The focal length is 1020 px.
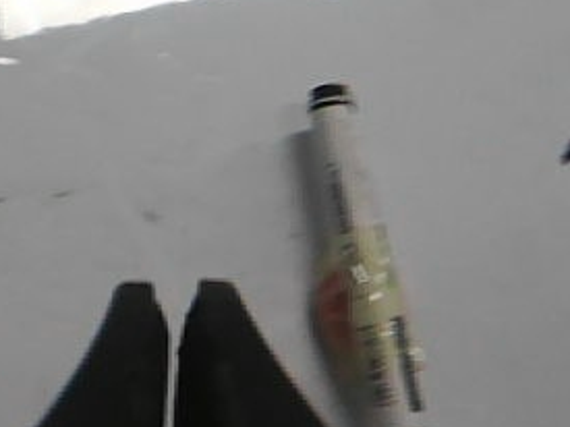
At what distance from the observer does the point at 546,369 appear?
362mm

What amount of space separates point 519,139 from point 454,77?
0.103 feet

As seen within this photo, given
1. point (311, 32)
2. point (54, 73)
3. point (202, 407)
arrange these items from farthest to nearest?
point (311, 32) > point (54, 73) > point (202, 407)

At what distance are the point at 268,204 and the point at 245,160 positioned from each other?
1.7cm

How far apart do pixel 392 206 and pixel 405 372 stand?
0.196 feet

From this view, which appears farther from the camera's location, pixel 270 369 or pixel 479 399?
pixel 479 399

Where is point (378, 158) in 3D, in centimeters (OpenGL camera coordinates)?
(3.3, 1.9, -36.4)

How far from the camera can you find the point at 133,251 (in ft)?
1.101

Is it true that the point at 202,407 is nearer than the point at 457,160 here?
Yes

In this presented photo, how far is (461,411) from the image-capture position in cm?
35.1

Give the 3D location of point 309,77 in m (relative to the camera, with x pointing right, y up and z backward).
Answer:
(0.009, 0.048, -0.365)

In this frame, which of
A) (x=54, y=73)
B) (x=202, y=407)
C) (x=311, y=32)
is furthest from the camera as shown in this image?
(x=311, y=32)

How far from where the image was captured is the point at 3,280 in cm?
32.3

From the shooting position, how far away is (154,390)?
0.297ft

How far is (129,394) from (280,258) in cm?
25.9

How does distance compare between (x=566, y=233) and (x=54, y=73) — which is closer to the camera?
(x=54, y=73)

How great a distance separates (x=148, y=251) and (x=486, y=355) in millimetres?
116

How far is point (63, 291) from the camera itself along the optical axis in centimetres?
32.7

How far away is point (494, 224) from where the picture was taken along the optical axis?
1.213 ft

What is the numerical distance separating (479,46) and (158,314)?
0.982 ft

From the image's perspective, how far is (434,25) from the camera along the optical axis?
38.1 centimetres

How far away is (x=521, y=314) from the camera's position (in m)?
0.364

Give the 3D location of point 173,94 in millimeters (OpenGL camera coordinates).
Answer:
(-38, 41, -351)
